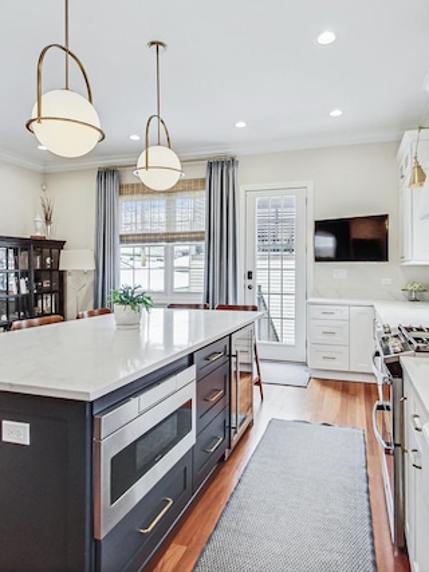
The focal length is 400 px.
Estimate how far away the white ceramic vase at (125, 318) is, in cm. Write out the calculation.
Edges: (113, 316), (141, 316)
True span ≈ 18.3 cm
Span in the image = 141 − 113 = 28 px
Distance = focal length × true span ÷ span in the image = 400 × 18.3 ÷ 28 = 261.4 cm
